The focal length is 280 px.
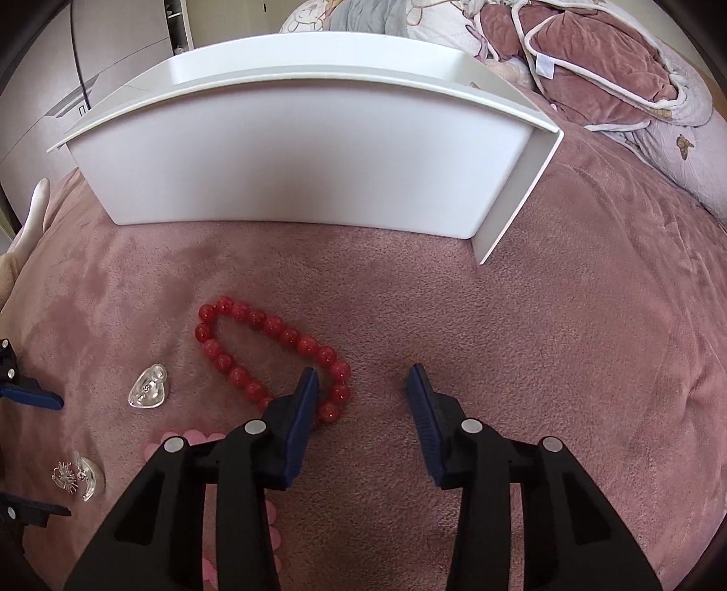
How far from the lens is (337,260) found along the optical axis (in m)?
0.15

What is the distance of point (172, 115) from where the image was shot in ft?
0.28

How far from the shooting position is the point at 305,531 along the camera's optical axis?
0.08 metres

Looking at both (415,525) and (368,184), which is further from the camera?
(368,184)

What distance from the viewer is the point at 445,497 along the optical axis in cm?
8.4

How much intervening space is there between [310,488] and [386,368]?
0.200 ft

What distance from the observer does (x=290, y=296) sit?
138 millimetres

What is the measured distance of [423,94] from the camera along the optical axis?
86 mm

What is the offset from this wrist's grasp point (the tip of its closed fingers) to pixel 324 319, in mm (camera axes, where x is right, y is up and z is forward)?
(-20, 28, 4)

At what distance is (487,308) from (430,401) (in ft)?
0.22

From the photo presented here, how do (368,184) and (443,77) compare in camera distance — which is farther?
(443,77)

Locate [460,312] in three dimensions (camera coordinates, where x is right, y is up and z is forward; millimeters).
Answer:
(49, -5, 135)

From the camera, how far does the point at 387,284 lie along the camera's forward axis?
146 mm

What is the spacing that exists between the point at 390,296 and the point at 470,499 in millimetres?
105

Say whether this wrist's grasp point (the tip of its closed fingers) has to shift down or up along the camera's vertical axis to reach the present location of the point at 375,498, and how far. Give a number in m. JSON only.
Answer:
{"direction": "down", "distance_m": 0.037}

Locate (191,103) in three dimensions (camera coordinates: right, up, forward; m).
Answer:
(-0.076, 0.088, 0.082)

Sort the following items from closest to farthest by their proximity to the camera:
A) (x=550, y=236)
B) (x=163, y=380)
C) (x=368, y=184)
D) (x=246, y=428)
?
(x=246, y=428) → (x=163, y=380) → (x=368, y=184) → (x=550, y=236)

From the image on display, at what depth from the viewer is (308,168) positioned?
0.13 m

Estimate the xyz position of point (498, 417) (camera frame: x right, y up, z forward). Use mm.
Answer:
(57, -49, 101)

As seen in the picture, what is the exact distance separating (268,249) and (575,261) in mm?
205

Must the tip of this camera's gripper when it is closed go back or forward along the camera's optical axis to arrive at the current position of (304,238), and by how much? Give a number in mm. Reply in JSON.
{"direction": "forward", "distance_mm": 29}

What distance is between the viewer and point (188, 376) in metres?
0.11

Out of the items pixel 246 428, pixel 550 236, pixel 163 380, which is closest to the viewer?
pixel 246 428

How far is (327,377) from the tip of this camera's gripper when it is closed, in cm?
2.1

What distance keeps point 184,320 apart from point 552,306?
20.3 cm

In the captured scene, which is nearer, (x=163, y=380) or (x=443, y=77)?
(x=163, y=380)
